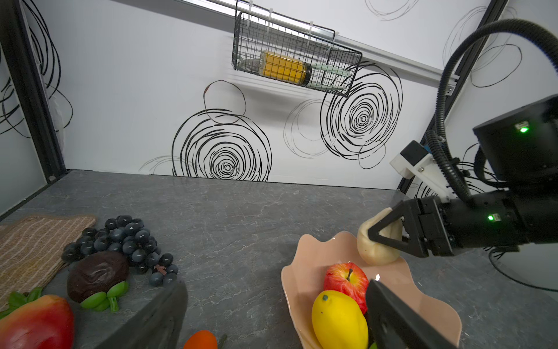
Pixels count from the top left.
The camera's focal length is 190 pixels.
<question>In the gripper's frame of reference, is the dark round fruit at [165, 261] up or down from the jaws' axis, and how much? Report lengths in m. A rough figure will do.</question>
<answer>The up/down offset of the dark round fruit at [165, 261] from the tool axis, in the gripper's frame, is 0.15 m down.</answer>
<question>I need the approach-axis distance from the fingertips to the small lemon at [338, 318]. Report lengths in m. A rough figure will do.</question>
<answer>Estimated 0.07 m.</answer>
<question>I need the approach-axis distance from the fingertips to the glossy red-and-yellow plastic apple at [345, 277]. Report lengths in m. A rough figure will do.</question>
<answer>Estimated 0.13 m.</answer>
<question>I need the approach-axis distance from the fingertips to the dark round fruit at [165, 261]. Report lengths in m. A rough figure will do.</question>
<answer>Estimated 0.15 m.</answer>
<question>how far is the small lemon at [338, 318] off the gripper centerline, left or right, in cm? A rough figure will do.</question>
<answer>7 cm to the right.</answer>
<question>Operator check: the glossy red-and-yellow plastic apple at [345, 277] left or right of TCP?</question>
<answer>The answer is right.</answer>
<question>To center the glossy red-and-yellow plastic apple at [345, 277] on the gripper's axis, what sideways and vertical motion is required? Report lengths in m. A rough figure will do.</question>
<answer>It's 0.10 m to the right and 0.16 m down in the gripper's frame.</answer>
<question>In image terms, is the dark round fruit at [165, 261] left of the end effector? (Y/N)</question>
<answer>Y.</answer>
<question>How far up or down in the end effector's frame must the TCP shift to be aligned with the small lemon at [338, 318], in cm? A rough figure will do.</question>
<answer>The up/down offset of the small lemon at [338, 318] from the tool axis, in gripper coordinates, is 14 cm down.</answer>
